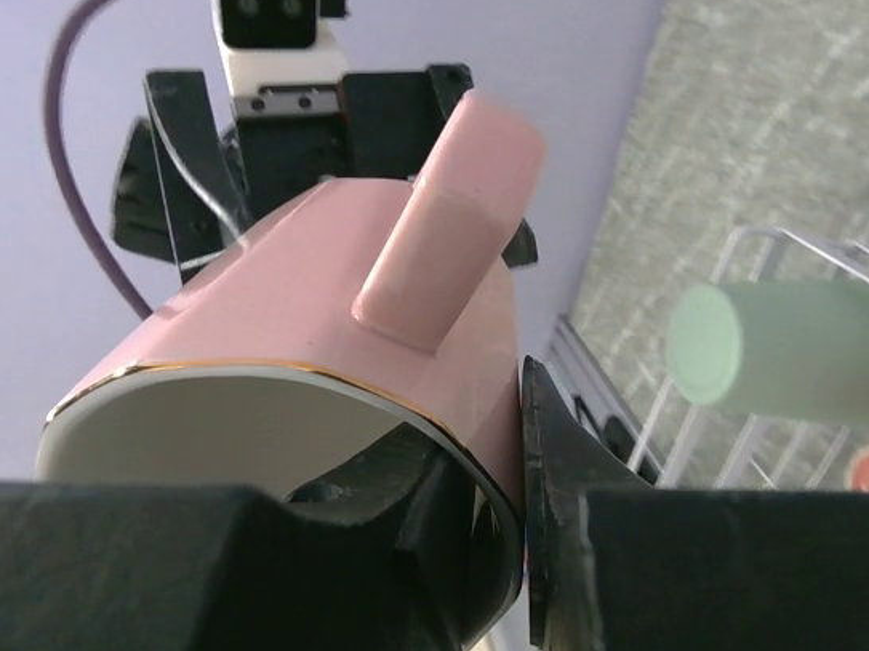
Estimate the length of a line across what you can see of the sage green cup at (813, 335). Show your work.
Real span ≈ 7.1 cm
Opposite edges: (805, 419), (820, 280)
Span in pixels = √((820 - 805)² + (419 - 280)²) = 140 px
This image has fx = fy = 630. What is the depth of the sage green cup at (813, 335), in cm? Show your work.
Depth = focal length × real span / span in pixels = 630 × 7.1 / 140 = 31.9 cm
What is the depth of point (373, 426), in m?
0.14
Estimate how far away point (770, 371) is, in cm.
28.7
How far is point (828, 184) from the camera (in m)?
0.46
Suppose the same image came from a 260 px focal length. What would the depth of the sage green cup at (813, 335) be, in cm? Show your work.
Depth = focal length × real span / span in pixels = 260 × 7.1 / 140 = 13.2 cm
